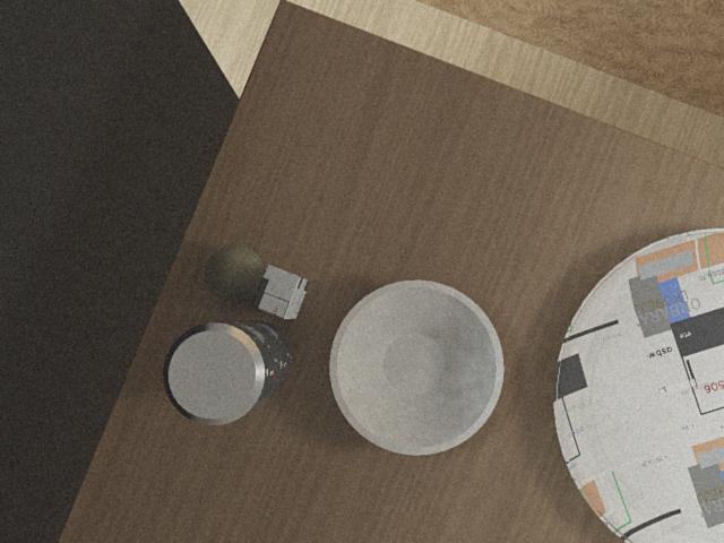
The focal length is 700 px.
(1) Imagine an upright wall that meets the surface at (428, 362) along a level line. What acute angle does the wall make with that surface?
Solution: 90 deg.
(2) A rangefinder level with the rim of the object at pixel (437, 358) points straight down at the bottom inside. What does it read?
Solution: 1.1 in.
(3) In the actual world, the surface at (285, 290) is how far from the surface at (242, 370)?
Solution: 3.3 in.
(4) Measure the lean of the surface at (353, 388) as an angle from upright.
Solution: 48 deg.
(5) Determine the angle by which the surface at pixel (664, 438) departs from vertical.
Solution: 90 deg.
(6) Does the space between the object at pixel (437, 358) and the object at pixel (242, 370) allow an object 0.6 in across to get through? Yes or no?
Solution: Yes.
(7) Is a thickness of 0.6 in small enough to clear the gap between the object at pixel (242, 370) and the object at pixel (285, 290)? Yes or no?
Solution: No.
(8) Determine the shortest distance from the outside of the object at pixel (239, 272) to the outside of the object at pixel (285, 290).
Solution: 0.2 in.
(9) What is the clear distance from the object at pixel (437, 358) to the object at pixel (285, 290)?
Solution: 1.2 in.
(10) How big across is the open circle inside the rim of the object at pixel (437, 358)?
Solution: 4.1 in.
